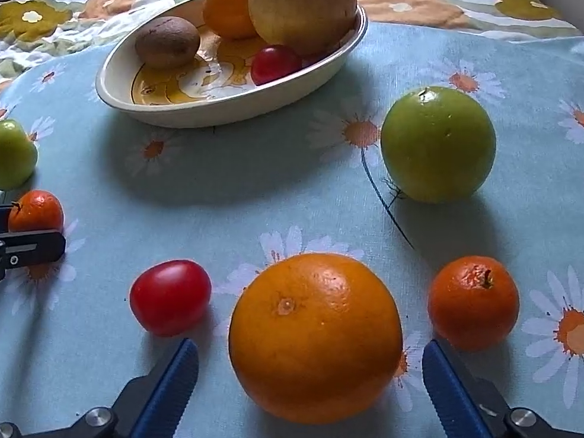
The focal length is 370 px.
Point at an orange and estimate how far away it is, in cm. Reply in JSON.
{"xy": [314, 337], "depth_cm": 9.7}
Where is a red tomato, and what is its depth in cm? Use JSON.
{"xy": [169, 295], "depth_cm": 13.2}
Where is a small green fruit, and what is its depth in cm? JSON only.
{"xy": [440, 142], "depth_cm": 13.5}
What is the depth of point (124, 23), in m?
0.756
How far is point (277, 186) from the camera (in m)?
0.184
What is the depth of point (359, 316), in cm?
10.0
